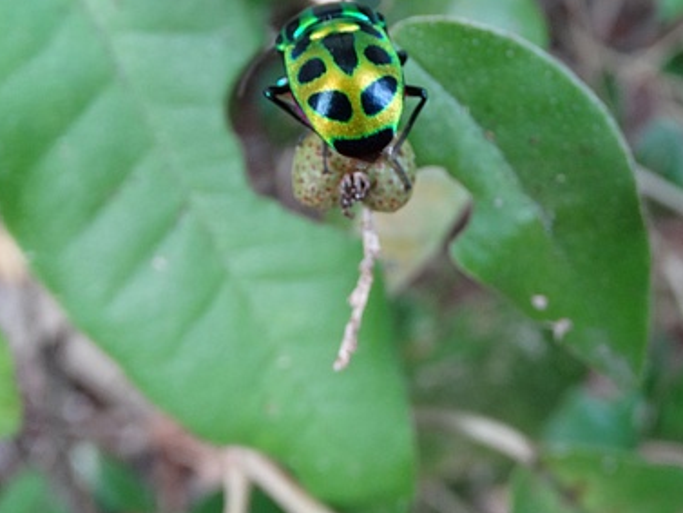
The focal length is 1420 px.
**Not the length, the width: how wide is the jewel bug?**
Approximately 1.0 centimetres.

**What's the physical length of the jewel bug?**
Approximately 1.5 centimetres.

